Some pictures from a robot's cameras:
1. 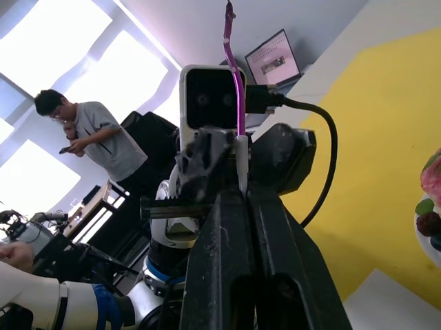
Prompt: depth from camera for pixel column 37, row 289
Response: It's roughly 11.1 inches from the lens.

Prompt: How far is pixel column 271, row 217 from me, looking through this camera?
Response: About 2.8 inches from the camera.

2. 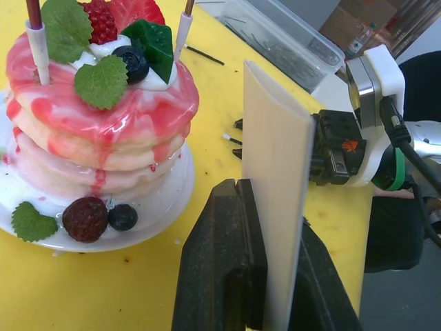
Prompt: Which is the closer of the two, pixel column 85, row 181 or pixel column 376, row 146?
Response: Looks like pixel column 85, row 181.

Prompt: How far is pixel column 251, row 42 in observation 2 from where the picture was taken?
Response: Maybe 16.8 inches.

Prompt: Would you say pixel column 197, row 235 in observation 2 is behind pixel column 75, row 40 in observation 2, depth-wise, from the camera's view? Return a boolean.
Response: false

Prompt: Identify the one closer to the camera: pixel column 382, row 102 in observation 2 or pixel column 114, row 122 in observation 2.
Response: Pixel column 114, row 122 in observation 2 is closest.

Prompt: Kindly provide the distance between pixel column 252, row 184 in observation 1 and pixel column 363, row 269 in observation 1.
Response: It's about 8.4 inches.

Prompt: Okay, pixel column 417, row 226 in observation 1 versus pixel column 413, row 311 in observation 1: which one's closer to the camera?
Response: Pixel column 413, row 311 in observation 1 is nearer the lens.

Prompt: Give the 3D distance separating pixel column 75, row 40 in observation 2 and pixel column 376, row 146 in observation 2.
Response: Roughly 8.0 inches.

